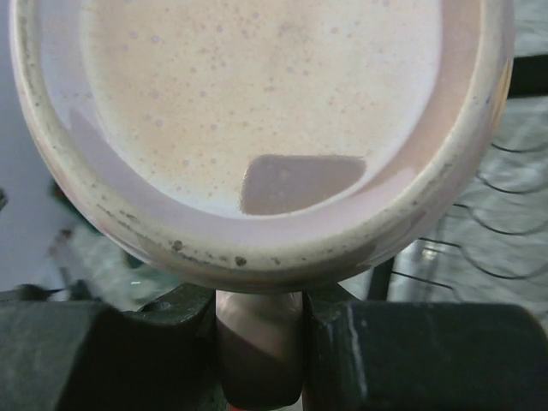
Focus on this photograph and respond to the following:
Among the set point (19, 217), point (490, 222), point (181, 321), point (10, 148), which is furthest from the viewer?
point (19, 217)

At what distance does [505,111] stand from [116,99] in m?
0.353

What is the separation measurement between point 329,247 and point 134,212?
0.118ft

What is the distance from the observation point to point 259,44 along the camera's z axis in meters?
0.066

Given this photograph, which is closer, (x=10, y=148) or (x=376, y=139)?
(x=376, y=139)

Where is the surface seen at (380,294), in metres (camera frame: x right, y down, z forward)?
(0.089, 0.081, 0.300)

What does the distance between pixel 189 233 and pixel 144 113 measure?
1.01 inches

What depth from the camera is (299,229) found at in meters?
0.060

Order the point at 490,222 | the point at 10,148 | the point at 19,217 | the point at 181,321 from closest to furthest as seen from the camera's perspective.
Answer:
1. the point at 181,321
2. the point at 490,222
3. the point at 10,148
4. the point at 19,217

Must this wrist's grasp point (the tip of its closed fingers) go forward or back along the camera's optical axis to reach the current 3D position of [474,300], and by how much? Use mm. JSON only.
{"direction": "forward", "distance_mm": 132}

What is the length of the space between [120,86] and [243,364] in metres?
0.067

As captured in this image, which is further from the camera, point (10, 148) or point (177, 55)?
point (10, 148)

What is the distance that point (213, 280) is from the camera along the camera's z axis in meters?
0.064

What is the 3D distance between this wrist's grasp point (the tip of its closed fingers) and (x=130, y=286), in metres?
0.508

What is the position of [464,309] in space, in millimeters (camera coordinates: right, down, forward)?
(18, 11, 33)

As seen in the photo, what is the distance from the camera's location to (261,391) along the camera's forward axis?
0.260 feet

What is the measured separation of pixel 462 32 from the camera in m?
0.061

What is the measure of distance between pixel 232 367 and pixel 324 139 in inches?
2.26

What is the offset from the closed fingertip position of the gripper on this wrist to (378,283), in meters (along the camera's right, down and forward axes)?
(0.093, 0.054, 0.154)

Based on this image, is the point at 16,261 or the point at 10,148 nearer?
the point at 10,148

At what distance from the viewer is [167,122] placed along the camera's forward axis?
65 millimetres

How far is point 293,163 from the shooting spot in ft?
0.204

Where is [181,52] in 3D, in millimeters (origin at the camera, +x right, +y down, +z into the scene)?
(-20, -30, 66)

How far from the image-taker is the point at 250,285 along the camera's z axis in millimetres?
63

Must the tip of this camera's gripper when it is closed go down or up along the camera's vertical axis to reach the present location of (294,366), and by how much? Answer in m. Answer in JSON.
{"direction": "down", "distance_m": 0.021}

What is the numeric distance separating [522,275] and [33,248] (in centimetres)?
91.0

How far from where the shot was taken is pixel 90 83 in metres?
0.066
